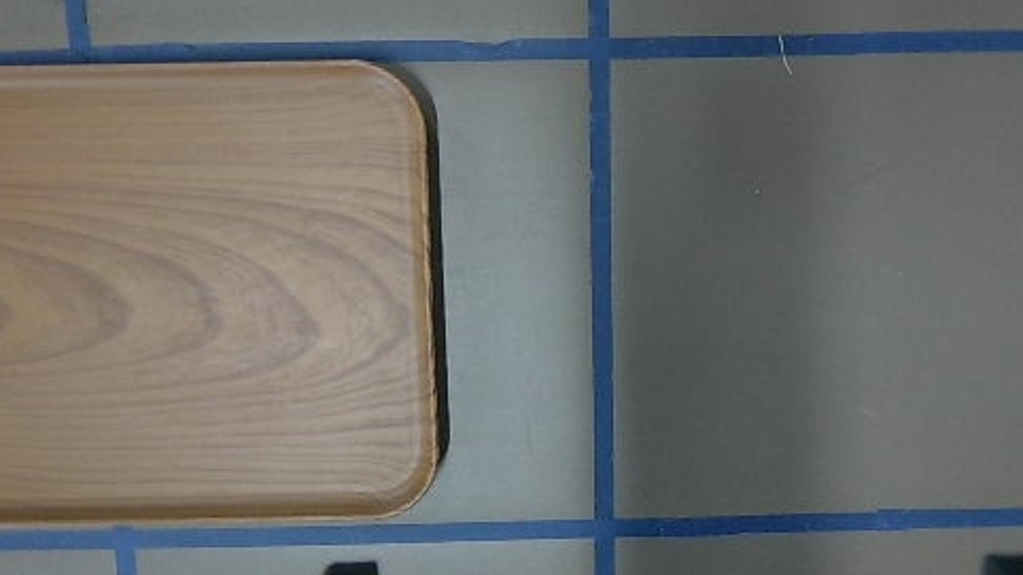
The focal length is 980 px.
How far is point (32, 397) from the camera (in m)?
0.482
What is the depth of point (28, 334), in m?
0.477
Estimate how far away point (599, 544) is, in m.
0.501
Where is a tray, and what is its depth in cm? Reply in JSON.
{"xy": [175, 257], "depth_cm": 47.3}
